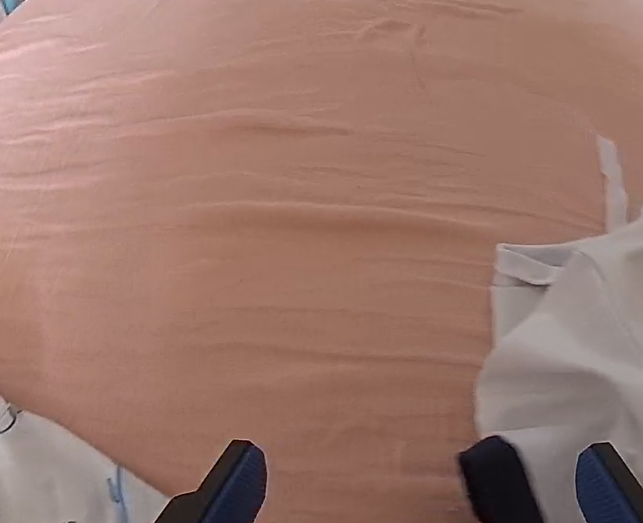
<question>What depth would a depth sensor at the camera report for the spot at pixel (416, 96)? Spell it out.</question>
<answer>three hundred seventy-six millimetres</answer>
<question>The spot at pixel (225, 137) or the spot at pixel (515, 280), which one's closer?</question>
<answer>the spot at pixel (515, 280)</answer>
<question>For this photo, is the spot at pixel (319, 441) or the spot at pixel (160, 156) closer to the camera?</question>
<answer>the spot at pixel (319, 441)</answer>
